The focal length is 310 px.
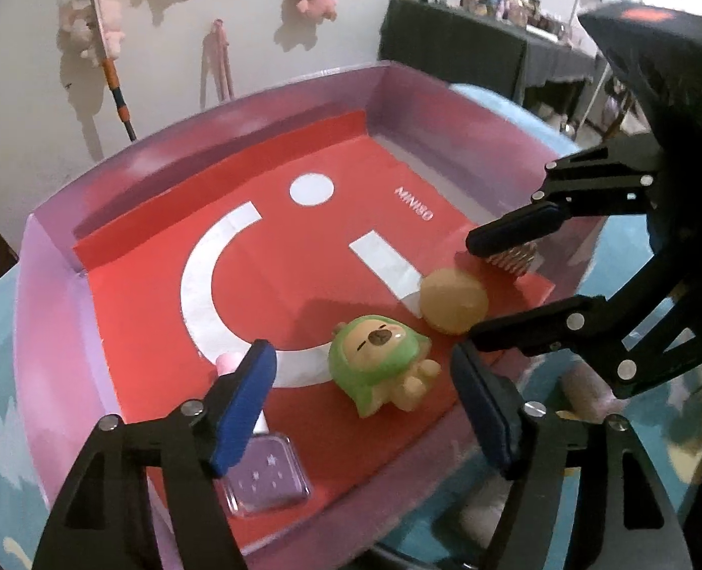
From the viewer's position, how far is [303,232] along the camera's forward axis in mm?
198

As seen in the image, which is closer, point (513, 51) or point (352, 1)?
point (513, 51)

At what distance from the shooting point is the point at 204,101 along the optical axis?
2.919 feet

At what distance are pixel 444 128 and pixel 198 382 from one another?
25.3 centimetres

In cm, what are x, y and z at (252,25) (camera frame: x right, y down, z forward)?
(-35.5, -89.1, 76.0)

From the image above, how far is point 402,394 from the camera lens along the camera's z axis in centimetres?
11.5

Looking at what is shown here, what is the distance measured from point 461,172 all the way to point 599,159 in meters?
0.128

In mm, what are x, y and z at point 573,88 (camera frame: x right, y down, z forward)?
(1408, -1221, 1292)

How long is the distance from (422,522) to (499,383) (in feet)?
0.287

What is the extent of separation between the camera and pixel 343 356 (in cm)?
12.4

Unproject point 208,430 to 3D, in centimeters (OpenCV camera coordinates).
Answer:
(-3.7, 3.8, 6.9)

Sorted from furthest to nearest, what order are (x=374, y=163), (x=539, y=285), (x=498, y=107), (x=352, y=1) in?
(x=352, y=1) → (x=498, y=107) → (x=374, y=163) → (x=539, y=285)

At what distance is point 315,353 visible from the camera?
0.155m

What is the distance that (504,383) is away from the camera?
3.28 inches

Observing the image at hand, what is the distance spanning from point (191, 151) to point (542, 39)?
1413 mm

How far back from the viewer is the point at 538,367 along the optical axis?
6.05 inches

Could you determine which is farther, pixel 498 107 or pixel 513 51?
pixel 513 51

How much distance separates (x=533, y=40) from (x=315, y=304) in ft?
4.050

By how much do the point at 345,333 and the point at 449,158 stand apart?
190mm

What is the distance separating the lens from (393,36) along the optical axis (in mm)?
1044

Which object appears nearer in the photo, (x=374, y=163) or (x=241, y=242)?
(x=241, y=242)

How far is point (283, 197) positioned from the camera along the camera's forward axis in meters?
0.212

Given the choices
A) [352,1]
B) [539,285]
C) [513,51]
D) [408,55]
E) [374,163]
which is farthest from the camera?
[408,55]
